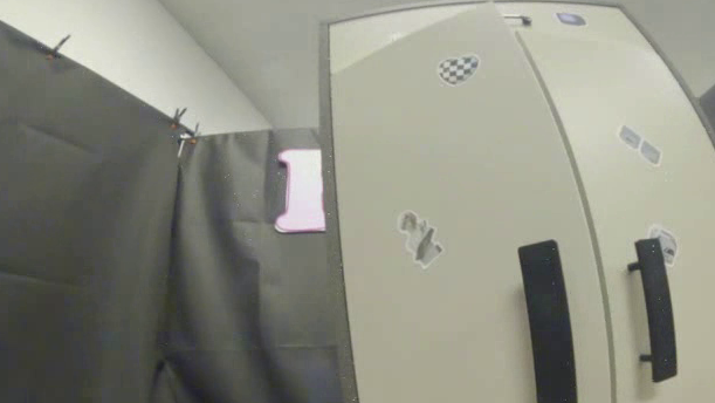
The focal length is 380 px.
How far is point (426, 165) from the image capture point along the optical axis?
1.253 ft

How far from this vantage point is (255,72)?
100.06 inches

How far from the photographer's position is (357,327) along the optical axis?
372 millimetres

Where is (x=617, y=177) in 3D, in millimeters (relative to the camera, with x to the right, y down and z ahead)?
(250, -40, 304)

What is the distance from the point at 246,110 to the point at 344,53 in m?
2.370

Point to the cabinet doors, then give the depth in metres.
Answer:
(440, 314), 0.321 metres

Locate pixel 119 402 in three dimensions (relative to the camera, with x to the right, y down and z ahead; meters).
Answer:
(-0.593, 0.503, 0.643)

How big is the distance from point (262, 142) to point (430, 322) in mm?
1147

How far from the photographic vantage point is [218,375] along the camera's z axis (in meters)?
0.844

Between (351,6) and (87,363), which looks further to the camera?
(351,6)

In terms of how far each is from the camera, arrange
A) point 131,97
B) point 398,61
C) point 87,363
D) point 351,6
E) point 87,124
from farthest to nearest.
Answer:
point 351,6
point 131,97
point 87,124
point 87,363
point 398,61

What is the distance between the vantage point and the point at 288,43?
7.581 feet

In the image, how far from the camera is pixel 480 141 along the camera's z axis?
0.353 meters

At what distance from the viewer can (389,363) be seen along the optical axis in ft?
1.097

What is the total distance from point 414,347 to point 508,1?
638 millimetres

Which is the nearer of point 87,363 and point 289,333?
point 87,363

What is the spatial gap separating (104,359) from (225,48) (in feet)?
7.396

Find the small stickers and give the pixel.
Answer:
(458, 69)

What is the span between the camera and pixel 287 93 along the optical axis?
284.5 cm
